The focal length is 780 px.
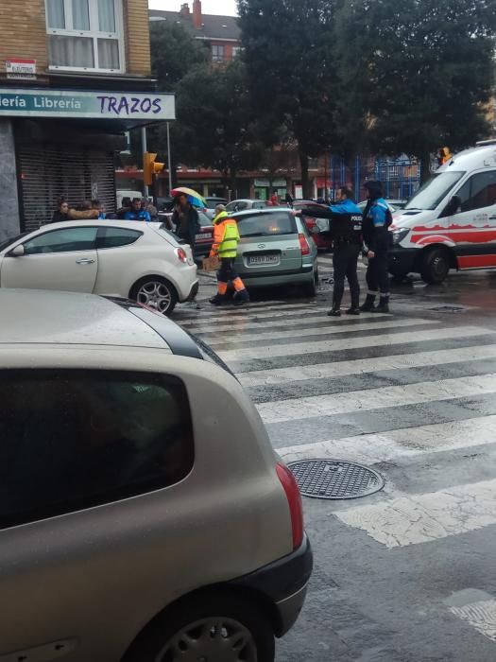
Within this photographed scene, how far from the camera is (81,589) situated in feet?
7.89

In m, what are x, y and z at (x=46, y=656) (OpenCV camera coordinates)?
(-0.62, 1.00, 2.39)

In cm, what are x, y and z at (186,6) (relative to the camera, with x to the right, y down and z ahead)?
(-620, -3275, 7869)

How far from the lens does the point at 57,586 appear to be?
2379 mm

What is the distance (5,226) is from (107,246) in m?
7.41

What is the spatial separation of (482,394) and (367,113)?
1146 inches

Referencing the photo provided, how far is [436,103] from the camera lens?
103 feet

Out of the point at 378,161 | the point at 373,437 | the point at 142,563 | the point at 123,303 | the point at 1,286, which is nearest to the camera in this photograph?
the point at 142,563

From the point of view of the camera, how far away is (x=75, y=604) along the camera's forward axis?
2400 millimetres

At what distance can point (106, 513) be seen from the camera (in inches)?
98.6

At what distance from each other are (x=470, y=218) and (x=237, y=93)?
38.3m

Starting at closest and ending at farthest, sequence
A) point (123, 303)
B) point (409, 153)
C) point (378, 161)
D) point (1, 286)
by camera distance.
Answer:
point (123, 303), point (1, 286), point (409, 153), point (378, 161)

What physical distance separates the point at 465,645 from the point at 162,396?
177cm

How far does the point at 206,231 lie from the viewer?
21.8m

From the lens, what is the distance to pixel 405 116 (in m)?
31.5

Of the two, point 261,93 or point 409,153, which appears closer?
point 409,153

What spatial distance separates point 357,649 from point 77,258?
9.07 metres

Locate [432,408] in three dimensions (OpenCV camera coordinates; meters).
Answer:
(1.59, 0.66, 6.73)

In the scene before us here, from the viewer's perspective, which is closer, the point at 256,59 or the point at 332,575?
the point at 332,575

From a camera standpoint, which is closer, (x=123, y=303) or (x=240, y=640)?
(x=240, y=640)

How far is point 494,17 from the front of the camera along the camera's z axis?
30.8m

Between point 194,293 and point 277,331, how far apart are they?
2243 millimetres

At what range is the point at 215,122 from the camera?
51.5m
